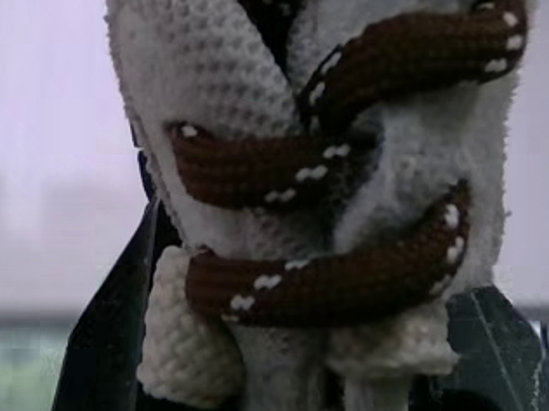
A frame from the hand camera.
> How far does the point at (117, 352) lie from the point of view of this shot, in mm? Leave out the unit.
64
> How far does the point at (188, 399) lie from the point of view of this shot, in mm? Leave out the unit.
63
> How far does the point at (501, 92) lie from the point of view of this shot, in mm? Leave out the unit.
63
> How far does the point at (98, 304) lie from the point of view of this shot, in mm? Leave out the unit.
68
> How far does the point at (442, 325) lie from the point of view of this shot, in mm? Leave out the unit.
65
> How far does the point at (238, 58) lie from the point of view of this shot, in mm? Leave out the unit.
60
